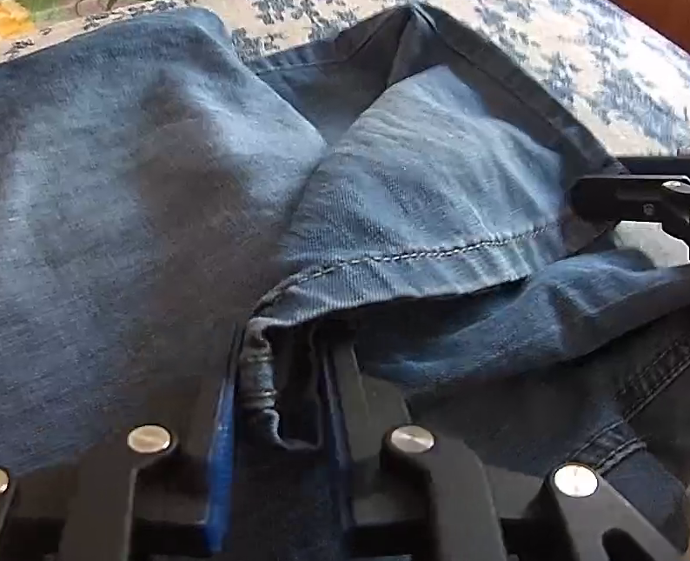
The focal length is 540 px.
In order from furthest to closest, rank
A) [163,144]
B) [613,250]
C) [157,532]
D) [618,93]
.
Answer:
[618,93], [613,250], [163,144], [157,532]

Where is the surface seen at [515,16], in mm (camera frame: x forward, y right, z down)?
(370, 141, -202)

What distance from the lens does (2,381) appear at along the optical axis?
124 mm

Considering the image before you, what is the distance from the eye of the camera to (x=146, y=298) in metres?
0.144

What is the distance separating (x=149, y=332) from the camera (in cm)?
13.9

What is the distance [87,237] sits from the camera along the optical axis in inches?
5.92

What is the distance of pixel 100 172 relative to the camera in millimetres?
162

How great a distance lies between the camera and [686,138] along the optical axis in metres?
0.281

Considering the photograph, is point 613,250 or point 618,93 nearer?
point 613,250

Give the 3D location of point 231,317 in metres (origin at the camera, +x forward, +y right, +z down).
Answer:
(0.140, -0.030, 0.010)

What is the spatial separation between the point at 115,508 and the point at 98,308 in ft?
0.293

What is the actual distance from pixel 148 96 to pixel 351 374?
0.450ft

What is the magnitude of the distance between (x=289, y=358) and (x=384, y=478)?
4.4 cm

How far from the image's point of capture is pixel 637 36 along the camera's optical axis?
14.80 inches

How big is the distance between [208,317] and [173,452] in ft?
0.221

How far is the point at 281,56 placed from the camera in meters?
0.268

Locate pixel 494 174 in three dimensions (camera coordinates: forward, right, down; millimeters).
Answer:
(180, 53, -36)

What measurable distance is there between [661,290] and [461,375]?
69 mm

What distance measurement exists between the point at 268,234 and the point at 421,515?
0.099 meters

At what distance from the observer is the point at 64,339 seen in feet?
0.440

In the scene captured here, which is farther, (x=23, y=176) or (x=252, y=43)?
(x=252, y=43)

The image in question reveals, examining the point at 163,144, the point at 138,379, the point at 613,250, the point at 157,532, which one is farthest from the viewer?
the point at 613,250

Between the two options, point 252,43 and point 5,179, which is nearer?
point 5,179
